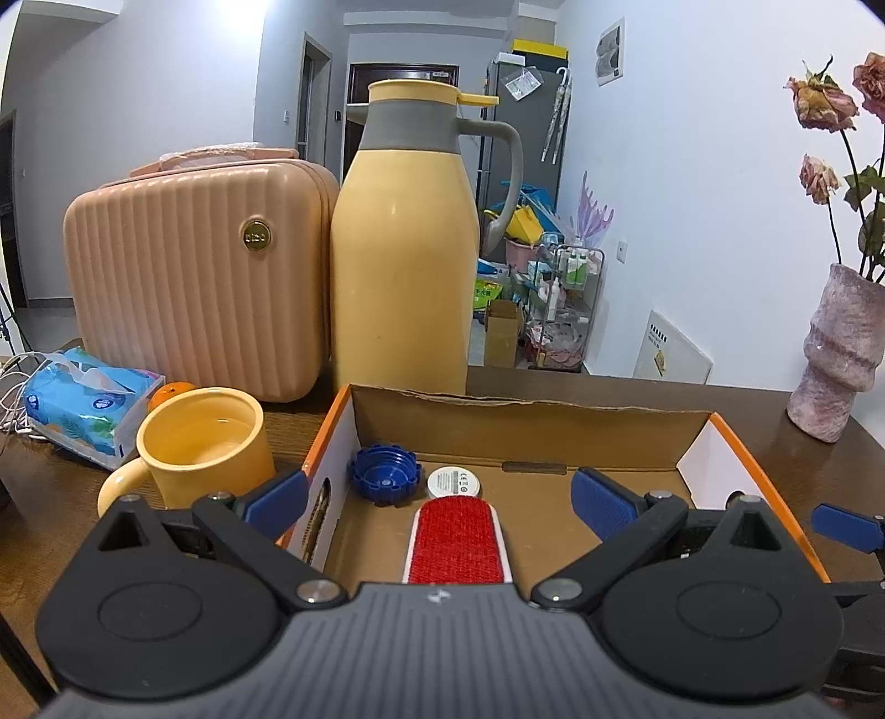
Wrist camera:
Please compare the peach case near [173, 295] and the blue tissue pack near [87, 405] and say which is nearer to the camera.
the blue tissue pack
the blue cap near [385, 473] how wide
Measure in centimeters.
Around 5 centimeters across.
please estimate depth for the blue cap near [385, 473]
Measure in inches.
Looks like 12 inches.
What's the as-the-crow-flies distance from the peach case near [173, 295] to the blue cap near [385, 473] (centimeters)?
Roughly 26 centimeters.
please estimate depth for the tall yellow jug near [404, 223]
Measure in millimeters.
It's about 317 millimeters away.
